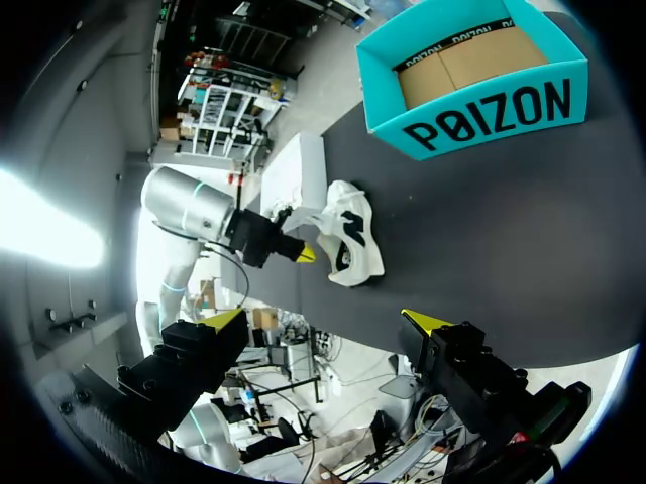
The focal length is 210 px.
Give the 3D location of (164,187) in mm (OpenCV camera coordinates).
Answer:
(-296, -93, 305)

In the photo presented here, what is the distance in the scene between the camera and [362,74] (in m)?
0.337

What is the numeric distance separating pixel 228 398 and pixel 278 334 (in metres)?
3.383

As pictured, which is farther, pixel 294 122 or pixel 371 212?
pixel 294 122

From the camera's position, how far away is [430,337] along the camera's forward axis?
0.071m

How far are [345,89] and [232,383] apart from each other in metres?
3.530

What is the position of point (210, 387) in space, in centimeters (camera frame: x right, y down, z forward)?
(-4.8, 6.4, 6.4)

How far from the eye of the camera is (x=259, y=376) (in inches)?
82.52

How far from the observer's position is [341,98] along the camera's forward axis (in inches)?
76.58

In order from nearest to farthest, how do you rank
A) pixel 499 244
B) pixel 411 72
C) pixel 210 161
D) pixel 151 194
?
pixel 499 244, pixel 151 194, pixel 411 72, pixel 210 161

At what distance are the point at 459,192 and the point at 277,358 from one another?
6.996ft

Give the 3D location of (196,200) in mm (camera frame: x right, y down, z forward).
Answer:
(-231, -68, 332)

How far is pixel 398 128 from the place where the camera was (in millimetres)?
298

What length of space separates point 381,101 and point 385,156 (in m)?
0.159

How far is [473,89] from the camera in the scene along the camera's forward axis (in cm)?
17.0

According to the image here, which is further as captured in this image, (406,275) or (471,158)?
(406,275)

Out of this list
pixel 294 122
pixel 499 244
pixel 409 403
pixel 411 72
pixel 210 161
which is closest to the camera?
pixel 499 244

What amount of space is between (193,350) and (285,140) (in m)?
3.443

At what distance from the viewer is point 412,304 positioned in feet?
1.355

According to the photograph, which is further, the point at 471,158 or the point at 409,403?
the point at 409,403

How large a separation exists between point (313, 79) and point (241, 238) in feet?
10.257

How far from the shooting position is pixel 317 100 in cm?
235.5

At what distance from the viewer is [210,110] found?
9.939 ft
